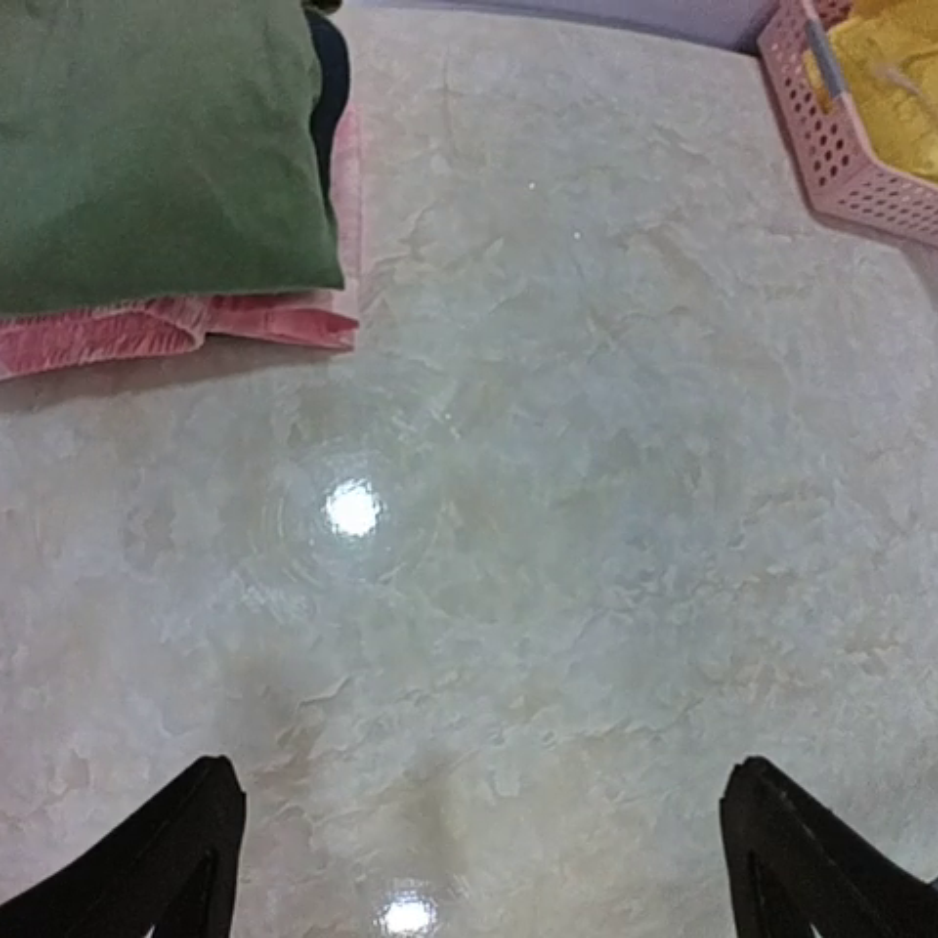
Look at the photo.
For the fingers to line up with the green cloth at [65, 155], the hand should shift 15 centimeters to the left.
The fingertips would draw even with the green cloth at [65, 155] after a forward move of 16 centimeters.
